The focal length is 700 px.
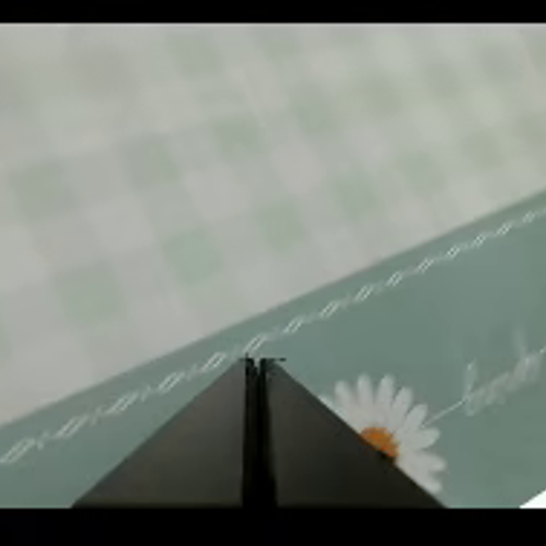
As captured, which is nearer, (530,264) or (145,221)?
(145,221)

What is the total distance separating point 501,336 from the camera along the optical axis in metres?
0.592

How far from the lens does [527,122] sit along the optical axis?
26.55 inches

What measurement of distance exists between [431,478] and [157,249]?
0.877 ft

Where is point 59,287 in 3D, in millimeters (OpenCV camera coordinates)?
(-136, 9, 441)

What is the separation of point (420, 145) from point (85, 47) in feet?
0.959

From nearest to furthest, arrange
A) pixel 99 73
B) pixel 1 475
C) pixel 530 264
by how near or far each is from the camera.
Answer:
pixel 1 475 < pixel 99 73 < pixel 530 264

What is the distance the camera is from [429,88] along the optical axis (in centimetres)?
63.2

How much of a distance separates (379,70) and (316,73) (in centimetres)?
6.8

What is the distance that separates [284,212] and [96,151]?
0.479 ft

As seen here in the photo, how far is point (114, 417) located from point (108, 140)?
0.624 ft

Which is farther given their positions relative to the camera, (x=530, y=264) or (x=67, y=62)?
(x=530, y=264)

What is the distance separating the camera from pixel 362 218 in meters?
0.563

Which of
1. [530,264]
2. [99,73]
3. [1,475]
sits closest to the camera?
[1,475]

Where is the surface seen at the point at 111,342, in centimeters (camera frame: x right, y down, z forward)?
(-10.4, 4.5, 44.7)

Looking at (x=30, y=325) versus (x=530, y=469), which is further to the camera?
(x=530, y=469)

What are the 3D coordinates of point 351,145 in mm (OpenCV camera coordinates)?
(65, -106, 577)

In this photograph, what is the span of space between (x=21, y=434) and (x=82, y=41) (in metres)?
0.277

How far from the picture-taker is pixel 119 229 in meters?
0.469

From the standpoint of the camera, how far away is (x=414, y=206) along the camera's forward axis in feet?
1.934

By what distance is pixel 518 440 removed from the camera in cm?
56.9

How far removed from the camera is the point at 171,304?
472 millimetres

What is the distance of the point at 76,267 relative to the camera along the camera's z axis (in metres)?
0.449
